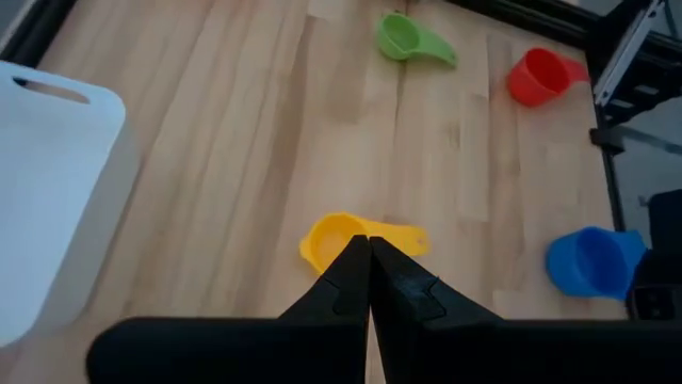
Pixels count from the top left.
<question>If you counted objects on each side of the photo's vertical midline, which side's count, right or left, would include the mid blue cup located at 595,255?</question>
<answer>right</answer>
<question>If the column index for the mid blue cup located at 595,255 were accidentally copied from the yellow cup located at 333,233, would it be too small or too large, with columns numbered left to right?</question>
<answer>too small</answer>
